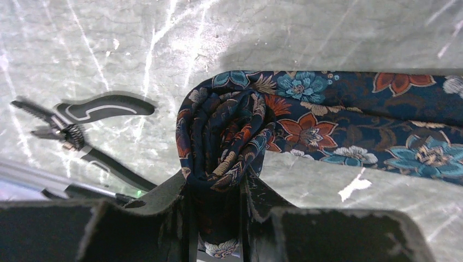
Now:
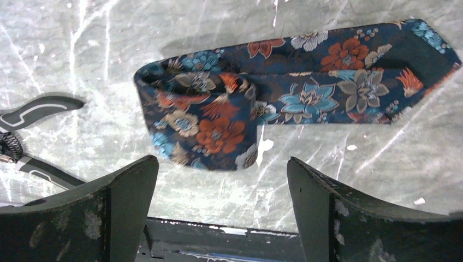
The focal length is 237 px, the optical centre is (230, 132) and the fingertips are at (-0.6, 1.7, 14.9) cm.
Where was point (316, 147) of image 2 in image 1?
[427, 198]
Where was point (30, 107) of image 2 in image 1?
[98, 106]
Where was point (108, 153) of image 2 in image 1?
[172, 158]
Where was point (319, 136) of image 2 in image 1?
[436, 189]
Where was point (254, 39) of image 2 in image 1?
[396, 70]
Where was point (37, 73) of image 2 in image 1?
[107, 69]
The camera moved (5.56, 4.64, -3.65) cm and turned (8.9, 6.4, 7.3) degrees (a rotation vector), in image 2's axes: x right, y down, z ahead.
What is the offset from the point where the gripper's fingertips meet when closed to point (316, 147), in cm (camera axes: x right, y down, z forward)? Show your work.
Match in image 1: (427, 198)
Lens distortion: small
Without the rotation = (427, 198) rotated by (-8.9, -6.4, -7.3) degrees = (402, 209)
Shift in x = 402 - 316 = 86 px
Pixels from centre = 402 - 230 = 172 px
Depth = (focal length * move right - pixels from centre * move ahead) / shift = (237 * 5.56 - 172 * (-3.65)) / 86 = (1317.72 - (-627.8)) / 86 = 1945.52 / 86 = 22.6 cm
Right of the camera = (x - centre x) * depth / focal length = (316 - 230) * 22.6 / 237 = 8.2 cm
Down from the camera = (y - centre y) * depth / focal length = (147 - 132) * 22.6 / 237 = 1.4 cm
From the fingertips = (right, down, depth) - fingertips = (8.2, 1.4, 22.6) - (-0.6, 1.7, 14.9) = (8.8, -0.3, 7.7) cm
Would the fingertips close on that exact spot? no
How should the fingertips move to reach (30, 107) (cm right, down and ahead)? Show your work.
Match in image 1: (98, 106)
Lens distortion: small
Without the rotation = (98, 106) rotated by (-8.9, -6.4, -7.3) degrees = (61, 162)
Shift in y = 162 - 107 = 55 px
Pixels from centre = 162 - 132 = 30 px
Depth = (focal length * move down - pixels from centre * move ahead) / shift = (237 * 4.64 - 30 * (-3.65)) / 55 = (1099.68 - (-109.5)) / 55 = 1209.18 / 55 = 22.0 cm
Right of the camera ~ -18.9 cm
Down from the camera ~ -2.3 cm
From the fingertips = (right, down, depth) - fingertips = (-18.9, -2.3, 22.0) - (-0.6, 1.7, 14.9) = (-18.3, -4.0, 7.1) cm
Would the fingertips close on that exact spot? no
